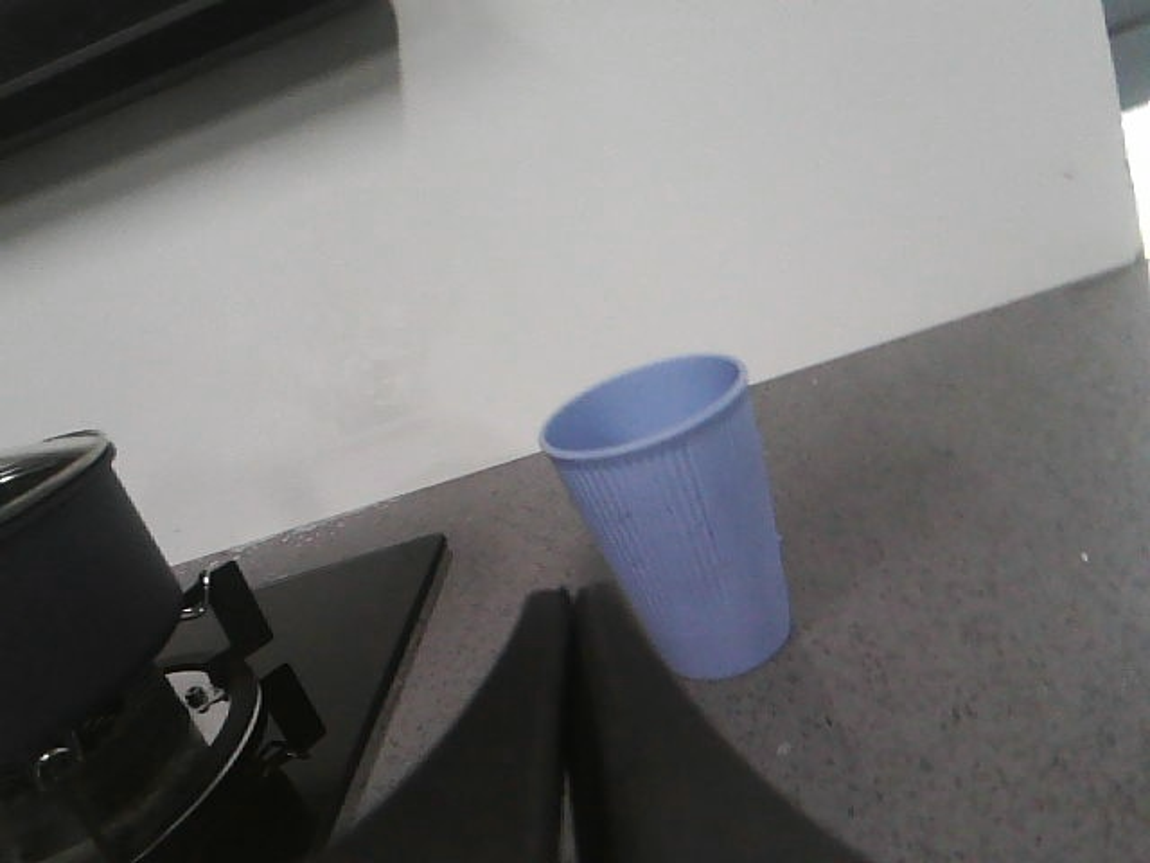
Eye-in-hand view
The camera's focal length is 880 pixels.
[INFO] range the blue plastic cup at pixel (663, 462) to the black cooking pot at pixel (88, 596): 0.233 m
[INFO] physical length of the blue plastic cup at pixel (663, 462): 0.123 m
